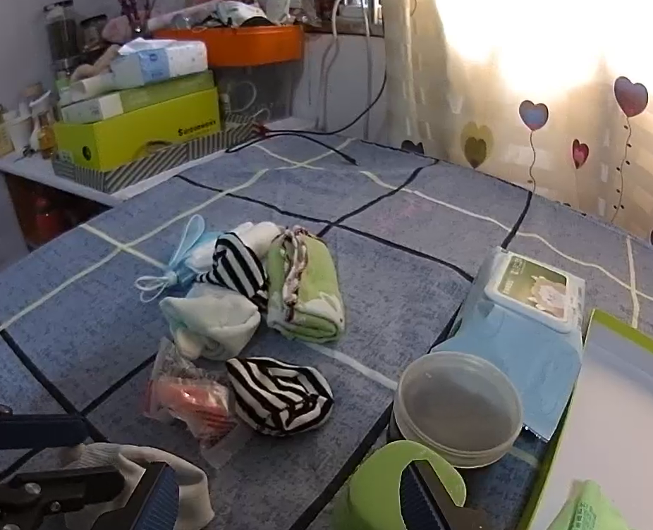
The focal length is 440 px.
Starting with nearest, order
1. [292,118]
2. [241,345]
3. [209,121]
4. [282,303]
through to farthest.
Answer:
[241,345] → [282,303] → [209,121] → [292,118]

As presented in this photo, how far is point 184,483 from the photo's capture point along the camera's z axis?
7.58 inches

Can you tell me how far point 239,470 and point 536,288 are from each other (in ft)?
0.746

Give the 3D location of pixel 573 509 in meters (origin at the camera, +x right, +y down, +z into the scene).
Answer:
(0.146, 0.128, 0.188)

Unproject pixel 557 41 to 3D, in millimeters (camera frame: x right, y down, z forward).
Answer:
(365, -374, 554)

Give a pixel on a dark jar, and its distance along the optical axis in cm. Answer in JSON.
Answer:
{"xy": [457, 404], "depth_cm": 20.5}

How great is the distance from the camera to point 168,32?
2.464 ft

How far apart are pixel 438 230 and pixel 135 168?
434mm

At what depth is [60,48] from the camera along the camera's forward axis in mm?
917

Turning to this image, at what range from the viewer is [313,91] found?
0.896m

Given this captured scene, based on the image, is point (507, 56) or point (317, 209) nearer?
point (317, 209)

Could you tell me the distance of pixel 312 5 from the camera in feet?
2.580

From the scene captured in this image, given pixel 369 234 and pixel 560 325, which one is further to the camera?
pixel 369 234

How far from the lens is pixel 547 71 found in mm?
572

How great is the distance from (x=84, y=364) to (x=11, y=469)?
0.338 ft

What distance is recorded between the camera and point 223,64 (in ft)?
2.396

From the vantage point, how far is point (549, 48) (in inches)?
22.15

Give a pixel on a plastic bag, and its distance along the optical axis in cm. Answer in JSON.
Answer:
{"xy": [189, 404], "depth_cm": 22.8}

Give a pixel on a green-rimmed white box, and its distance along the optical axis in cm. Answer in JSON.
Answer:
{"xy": [640, 413], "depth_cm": 26.9}

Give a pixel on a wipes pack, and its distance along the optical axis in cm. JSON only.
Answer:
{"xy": [526, 314], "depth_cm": 24.8}

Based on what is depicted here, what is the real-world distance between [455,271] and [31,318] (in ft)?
1.305
